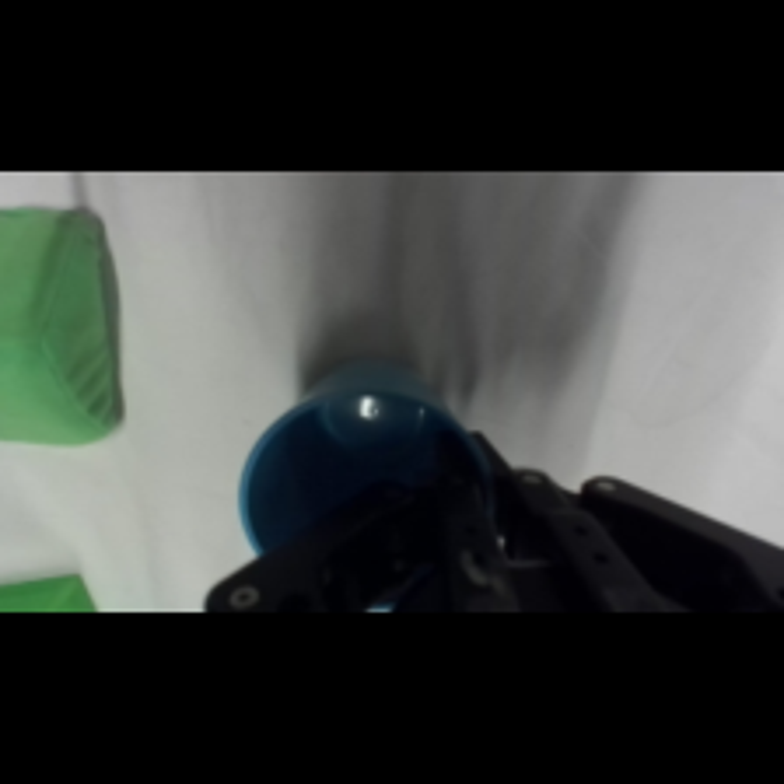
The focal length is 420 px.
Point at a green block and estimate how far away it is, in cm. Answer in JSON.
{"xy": [57, 351], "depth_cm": 15.4}
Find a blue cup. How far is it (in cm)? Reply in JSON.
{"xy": [365, 425], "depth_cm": 19.8}
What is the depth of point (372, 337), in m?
0.19
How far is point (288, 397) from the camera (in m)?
0.20
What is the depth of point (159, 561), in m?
0.23
